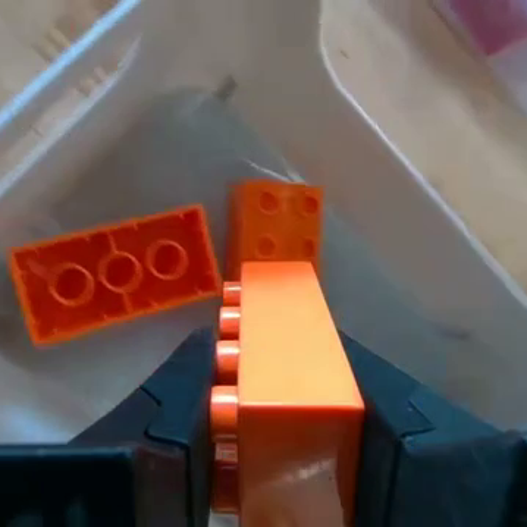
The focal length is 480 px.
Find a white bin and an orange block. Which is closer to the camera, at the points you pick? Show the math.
White bin: at (154, 146), depth ≈ 18.3 cm
Orange block: at (109, 273), depth ≈ 15.9 cm
Comparison: 15.9 < 18.3
Closer: orange block
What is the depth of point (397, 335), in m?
0.215
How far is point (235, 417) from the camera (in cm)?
7.1
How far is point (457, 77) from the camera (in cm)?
22.3
